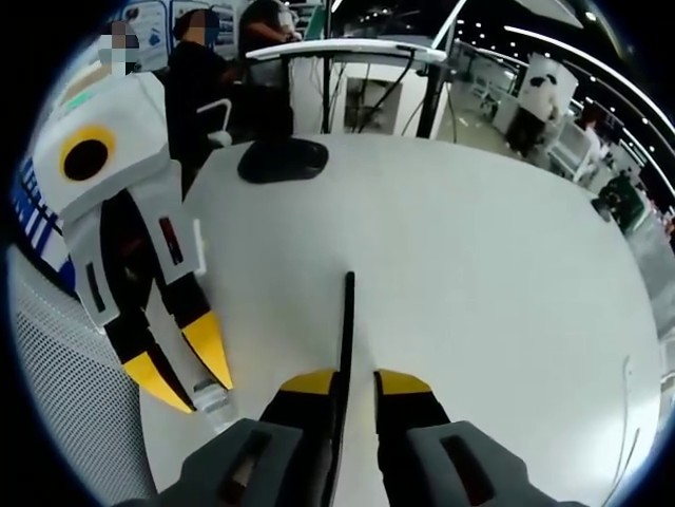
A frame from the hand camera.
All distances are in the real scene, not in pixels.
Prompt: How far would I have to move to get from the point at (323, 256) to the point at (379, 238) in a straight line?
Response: Best guess: 4.9 centimeters.

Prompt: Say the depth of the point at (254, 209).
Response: Somewhere near 19.5 centimeters.

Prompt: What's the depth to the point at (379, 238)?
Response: I'd say 18.5 centimeters.

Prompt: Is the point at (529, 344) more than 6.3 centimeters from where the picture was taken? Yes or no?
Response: yes

